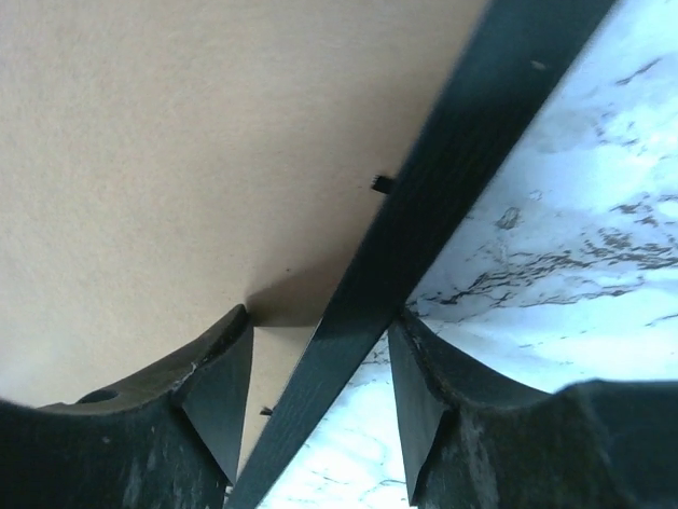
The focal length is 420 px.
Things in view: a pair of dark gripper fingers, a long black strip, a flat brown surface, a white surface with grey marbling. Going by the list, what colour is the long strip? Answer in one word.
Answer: Black
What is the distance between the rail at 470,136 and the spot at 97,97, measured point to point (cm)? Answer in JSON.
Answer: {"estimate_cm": 11.9}
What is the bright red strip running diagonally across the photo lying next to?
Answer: The diagonal strip is black, not red, and it runs between a brown surface and a white marbled one.
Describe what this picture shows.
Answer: Two dark gripper fingers are on either side of a black strip that runs diagonally along the edge of a flat brown surface, with a white and grey marbled surface beside it.
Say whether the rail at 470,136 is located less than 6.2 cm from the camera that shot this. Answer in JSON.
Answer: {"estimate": false}
